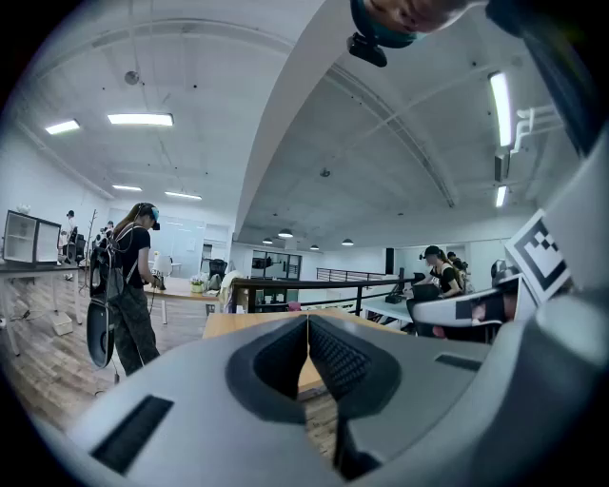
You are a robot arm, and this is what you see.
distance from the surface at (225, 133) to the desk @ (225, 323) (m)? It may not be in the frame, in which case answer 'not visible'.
3.5m.
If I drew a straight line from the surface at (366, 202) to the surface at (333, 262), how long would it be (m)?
2.7m.
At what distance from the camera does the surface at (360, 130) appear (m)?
2.1m.
